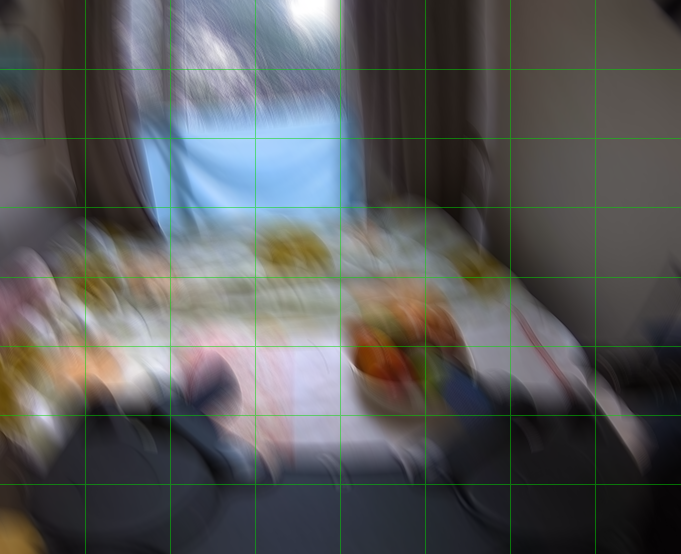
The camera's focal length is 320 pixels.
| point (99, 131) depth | 3.5 ft. |
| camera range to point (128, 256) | 3.8 ft. |
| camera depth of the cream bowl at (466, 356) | 1.5 ft. |
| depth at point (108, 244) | 3.9 ft. |
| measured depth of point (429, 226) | 4.2 ft. |
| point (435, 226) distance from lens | 4.1 ft. |
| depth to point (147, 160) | 4.6 ft. |
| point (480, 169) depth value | 4.6 ft. |
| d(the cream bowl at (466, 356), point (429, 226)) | 3.0 ft. |
